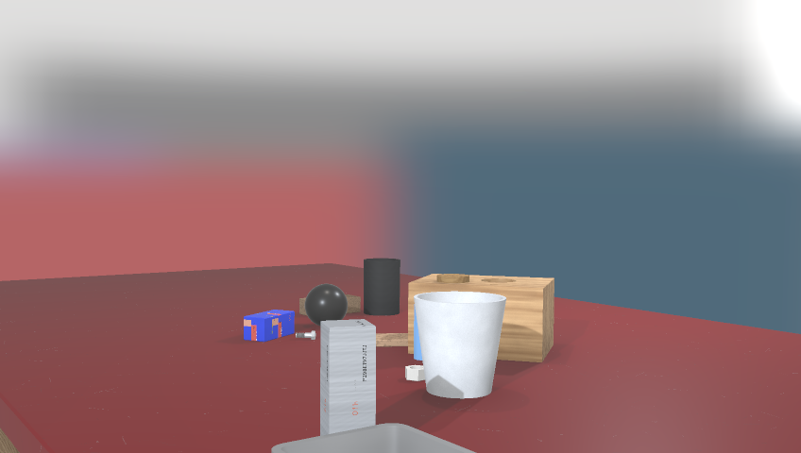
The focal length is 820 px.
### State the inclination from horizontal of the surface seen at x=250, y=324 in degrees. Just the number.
90

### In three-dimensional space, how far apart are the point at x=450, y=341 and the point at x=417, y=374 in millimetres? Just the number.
83

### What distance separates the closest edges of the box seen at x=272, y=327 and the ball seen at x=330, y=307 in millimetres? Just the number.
35

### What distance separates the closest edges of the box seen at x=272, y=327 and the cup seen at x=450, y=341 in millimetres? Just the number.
264

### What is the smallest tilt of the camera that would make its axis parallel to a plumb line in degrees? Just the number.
87

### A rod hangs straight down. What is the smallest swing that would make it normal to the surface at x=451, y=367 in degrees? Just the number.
82

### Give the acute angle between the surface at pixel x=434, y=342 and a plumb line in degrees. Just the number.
9

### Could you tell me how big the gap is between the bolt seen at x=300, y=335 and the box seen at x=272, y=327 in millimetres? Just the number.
20

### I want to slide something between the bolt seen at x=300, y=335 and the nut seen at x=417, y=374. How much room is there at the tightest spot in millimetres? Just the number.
209

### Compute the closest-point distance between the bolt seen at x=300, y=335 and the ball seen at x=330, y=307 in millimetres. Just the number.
60

